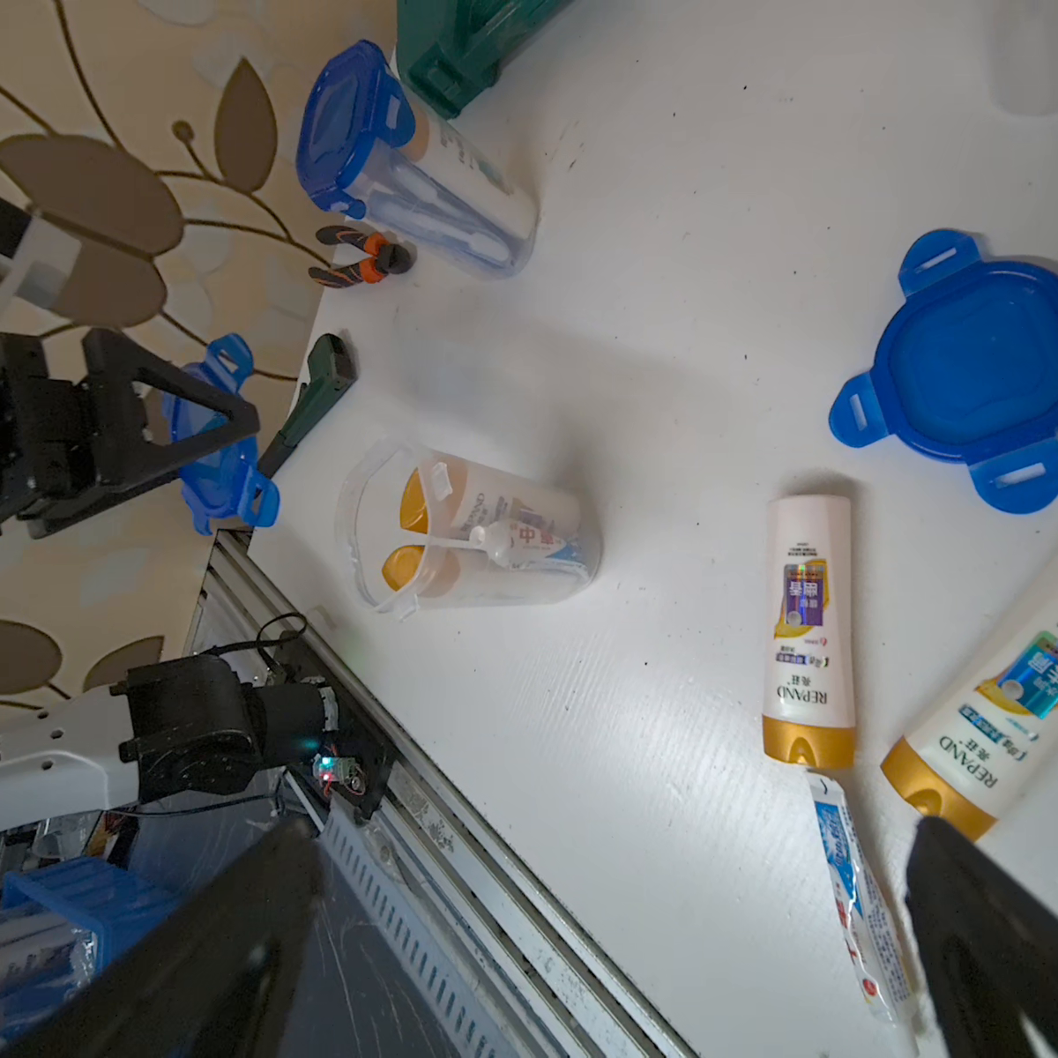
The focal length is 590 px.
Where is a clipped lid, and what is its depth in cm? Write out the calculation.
Pixel: (354, 108)
Edge pixels: (310, 195), (389, 68)
Size in the image = √((389 − 310)² + (195 − 68)²) = 150 px
Actual size ≈ 8.2 cm
Distance = focal length × actual size / size in the image = 590 × 8.2 / 150 = 32.3 cm
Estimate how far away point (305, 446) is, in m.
0.596
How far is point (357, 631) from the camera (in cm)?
51.1
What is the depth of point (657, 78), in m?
0.393
